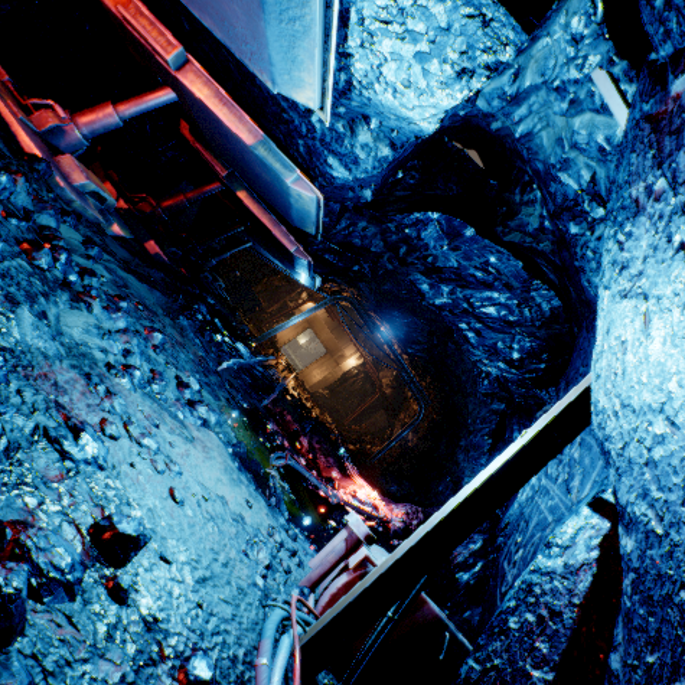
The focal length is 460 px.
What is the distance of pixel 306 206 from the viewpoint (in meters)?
5.59

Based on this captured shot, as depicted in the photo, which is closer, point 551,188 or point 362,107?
point 362,107

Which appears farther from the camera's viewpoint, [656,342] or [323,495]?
[323,495]

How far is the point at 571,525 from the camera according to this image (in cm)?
276

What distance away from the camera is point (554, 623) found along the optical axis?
8.11 feet

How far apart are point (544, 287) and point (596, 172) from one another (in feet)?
9.39

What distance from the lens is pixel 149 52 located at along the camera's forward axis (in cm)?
518

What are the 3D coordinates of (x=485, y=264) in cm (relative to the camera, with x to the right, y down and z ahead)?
(209, -111, 661)

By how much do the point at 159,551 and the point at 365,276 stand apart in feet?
35.1

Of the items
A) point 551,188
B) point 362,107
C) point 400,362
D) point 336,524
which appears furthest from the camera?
point 400,362

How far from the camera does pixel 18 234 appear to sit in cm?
329

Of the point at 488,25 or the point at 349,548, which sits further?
the point at 349,548

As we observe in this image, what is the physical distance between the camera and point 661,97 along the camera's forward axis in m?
2.04

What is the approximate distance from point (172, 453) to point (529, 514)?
364cm

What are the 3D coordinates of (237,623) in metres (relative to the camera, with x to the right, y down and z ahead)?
(-0.53, 1.45, 2.32)

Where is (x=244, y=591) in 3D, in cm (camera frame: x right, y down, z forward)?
(-56, 146, 265)

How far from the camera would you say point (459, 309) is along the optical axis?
276 inches

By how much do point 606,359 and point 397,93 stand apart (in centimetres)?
203

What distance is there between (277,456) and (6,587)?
18.7ft

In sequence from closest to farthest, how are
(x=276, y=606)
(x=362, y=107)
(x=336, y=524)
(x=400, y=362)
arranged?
(x=276, y=606), (x=362, y=107), (x=336, y=524), (x=400, y=362)

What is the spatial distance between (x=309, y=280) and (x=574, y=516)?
9.24 meters

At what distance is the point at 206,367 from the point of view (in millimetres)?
6209

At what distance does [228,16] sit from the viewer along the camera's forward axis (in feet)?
9.83
